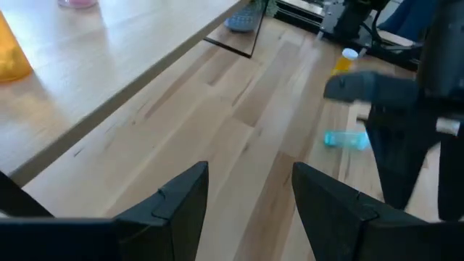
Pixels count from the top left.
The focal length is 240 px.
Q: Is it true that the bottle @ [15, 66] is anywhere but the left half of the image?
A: No.
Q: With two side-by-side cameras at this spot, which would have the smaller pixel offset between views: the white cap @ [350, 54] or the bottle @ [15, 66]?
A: The white cap.
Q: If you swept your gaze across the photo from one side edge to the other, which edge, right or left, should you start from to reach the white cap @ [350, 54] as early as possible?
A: Right.
